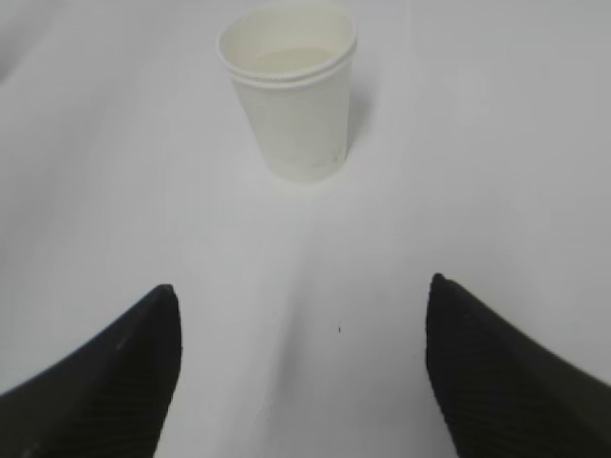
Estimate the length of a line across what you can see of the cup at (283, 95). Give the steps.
Real size ≈ 6.0 cm
Opposite edges: (246, 112), (350, 66)
Size in pixels = √((350 - 246)² + (112 - 66)²) = 114 px
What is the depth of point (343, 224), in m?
0.270
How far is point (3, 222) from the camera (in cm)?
30.5
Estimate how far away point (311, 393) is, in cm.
21.2
